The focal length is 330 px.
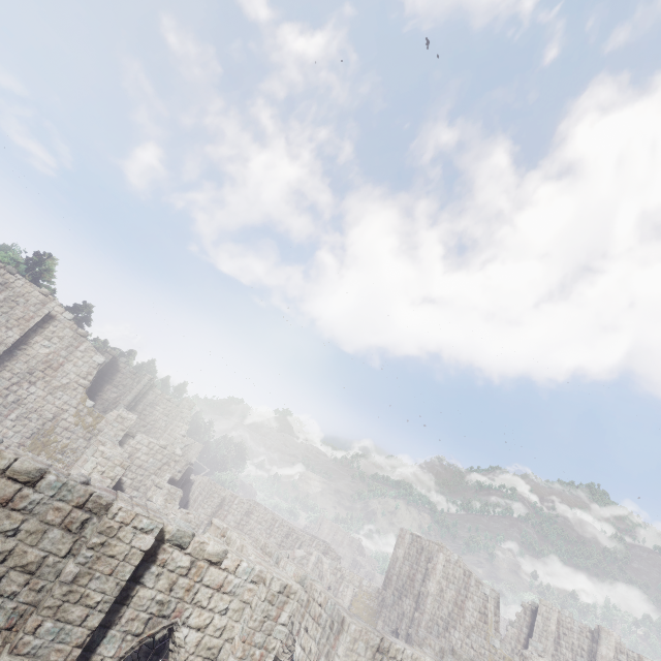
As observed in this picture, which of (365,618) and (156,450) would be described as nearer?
(156,450)

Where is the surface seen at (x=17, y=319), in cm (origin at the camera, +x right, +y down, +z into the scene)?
(-2128, -74, 2244)

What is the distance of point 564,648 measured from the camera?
93.0 feet

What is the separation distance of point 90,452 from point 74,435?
540 cm

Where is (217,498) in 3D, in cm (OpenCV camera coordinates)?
(-1037, 1539, 3031)

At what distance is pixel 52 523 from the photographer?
25.1 ft

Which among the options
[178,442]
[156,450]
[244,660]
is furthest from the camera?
[178,442]

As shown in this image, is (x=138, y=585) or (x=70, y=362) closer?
(x=138, y=585)

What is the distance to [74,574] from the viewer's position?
24.3 ft

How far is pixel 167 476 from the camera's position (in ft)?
84.6

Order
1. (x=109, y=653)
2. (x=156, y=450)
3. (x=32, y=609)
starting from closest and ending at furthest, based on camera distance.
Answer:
(x=32, y=609) → (x=109, y=653) → (x=156, y=450)

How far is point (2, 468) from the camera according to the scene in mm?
7324

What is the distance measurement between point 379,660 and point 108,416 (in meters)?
23.1

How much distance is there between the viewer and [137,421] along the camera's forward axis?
1329 inches

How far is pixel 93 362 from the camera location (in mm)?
24844

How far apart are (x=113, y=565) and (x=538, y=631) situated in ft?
126

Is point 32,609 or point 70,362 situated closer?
point 32,609

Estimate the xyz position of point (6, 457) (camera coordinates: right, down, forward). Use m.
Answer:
(-7.24, 2.83, 7.39)

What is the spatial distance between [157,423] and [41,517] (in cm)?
3001

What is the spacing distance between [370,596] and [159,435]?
26399 millimetres

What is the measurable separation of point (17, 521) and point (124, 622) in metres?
3.56

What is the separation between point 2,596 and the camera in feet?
23.1

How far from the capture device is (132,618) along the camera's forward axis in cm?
818
